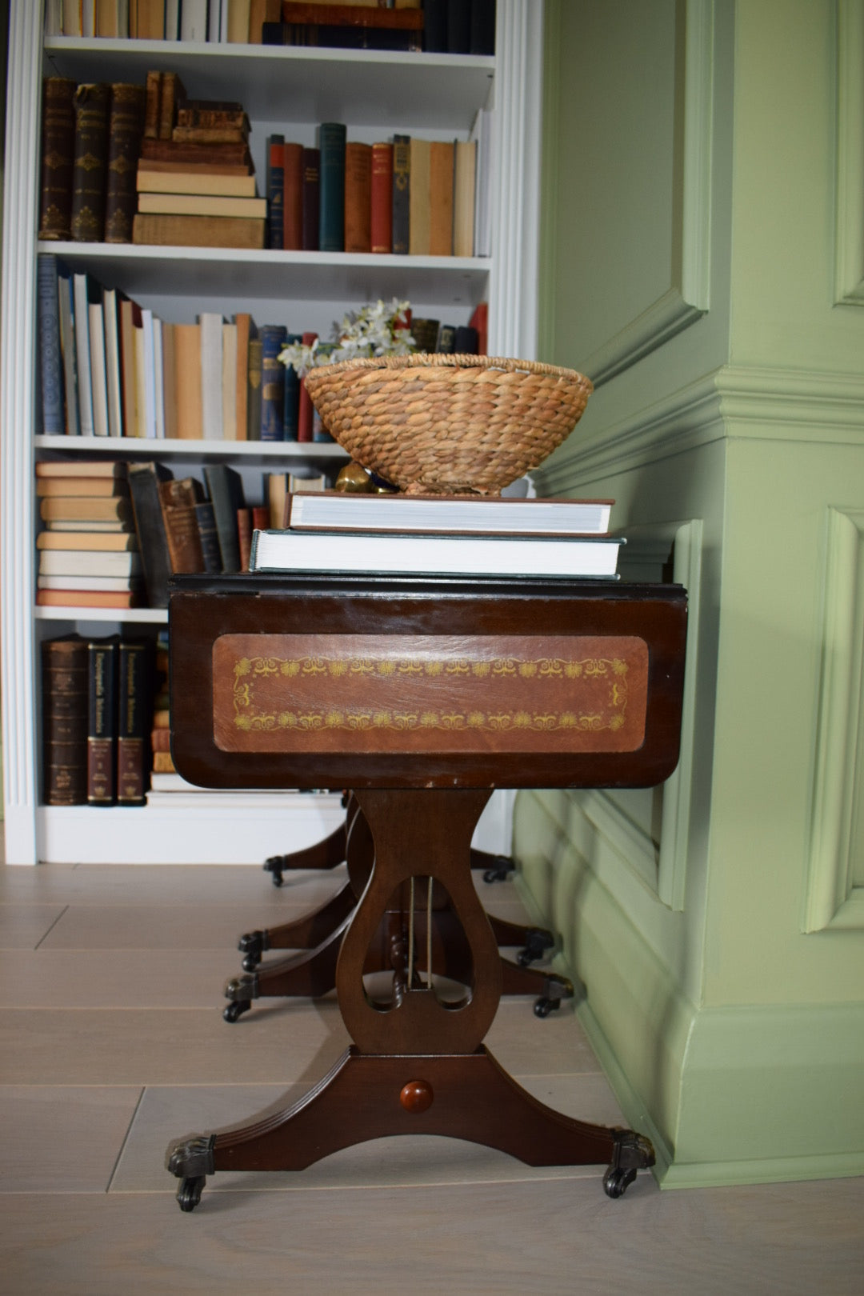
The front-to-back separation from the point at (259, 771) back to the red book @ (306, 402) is 920mm.
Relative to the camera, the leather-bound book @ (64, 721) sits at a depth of 1882mm.
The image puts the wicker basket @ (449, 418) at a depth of 1012mm.
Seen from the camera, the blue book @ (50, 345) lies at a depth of 1816mm.
